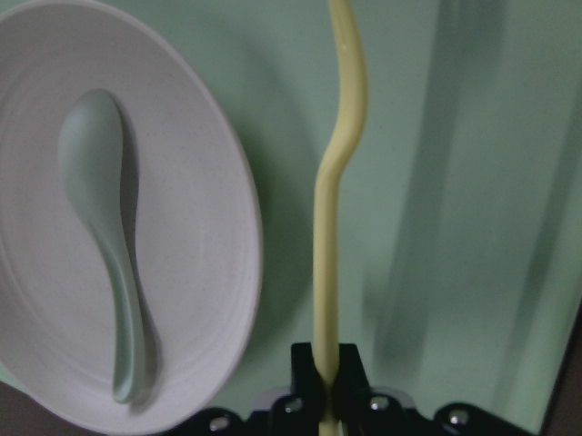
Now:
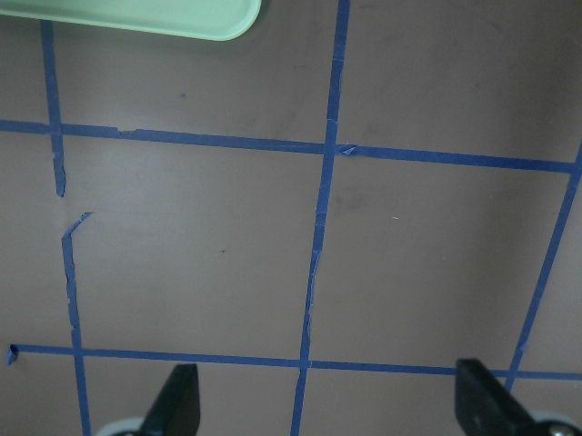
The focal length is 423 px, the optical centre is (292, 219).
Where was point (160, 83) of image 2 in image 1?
out of view
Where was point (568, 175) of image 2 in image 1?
out of view
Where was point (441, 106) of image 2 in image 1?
out of view
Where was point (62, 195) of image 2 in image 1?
out of view
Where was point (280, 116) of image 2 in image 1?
out of view
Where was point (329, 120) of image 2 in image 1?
out of view
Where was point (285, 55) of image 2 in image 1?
out of view
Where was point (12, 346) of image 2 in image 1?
out of view
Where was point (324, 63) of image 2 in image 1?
out of view
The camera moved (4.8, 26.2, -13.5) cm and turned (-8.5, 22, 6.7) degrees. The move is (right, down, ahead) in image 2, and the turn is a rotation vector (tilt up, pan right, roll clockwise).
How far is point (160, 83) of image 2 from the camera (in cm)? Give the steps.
Same point in image 1: out of view, so can't triangulate
Estimated depth ≈ 36.0 cm
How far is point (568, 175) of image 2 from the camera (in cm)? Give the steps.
Same point in image 1: out of view, so can't triangulate
Estimated depth ≈ 39.9 cm
